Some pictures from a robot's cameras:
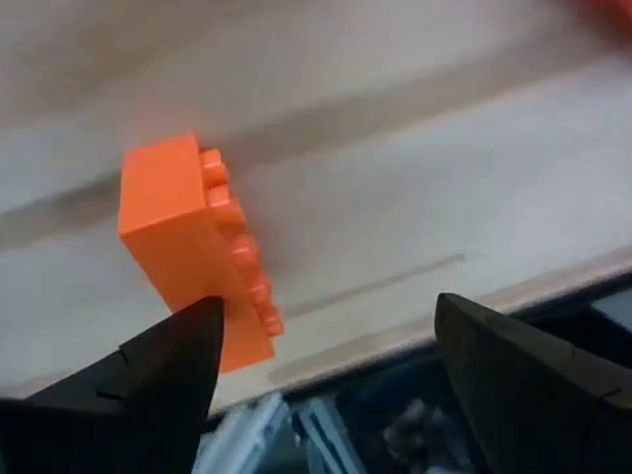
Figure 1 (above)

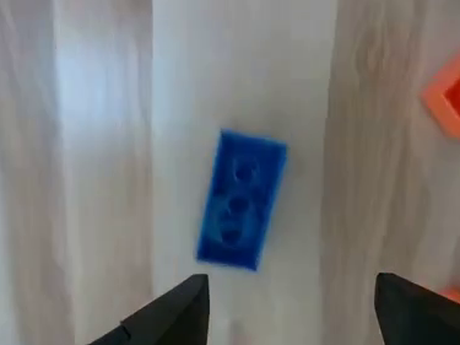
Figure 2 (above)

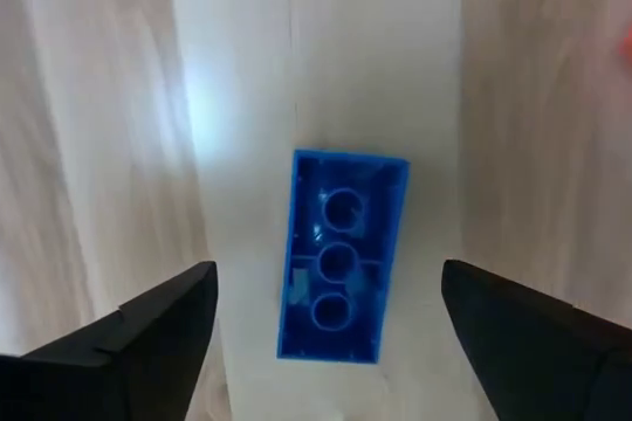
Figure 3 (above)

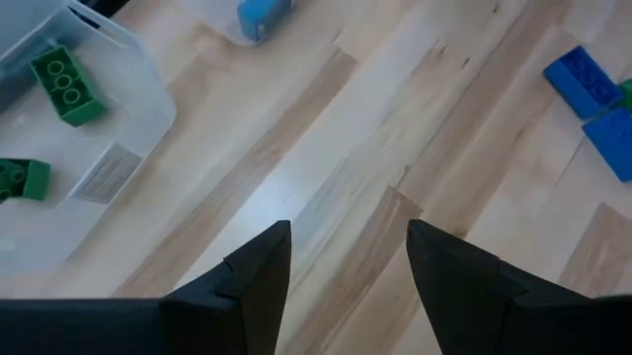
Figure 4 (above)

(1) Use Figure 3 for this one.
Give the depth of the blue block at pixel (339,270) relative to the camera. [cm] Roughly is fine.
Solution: Somewhere near 11 centimetres.
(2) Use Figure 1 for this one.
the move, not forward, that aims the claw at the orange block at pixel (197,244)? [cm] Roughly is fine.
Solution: 3 centimetres to the left and 2 centimetres up, then it's aligned.
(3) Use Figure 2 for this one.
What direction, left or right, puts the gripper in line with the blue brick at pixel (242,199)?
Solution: Pretty sure it's left.
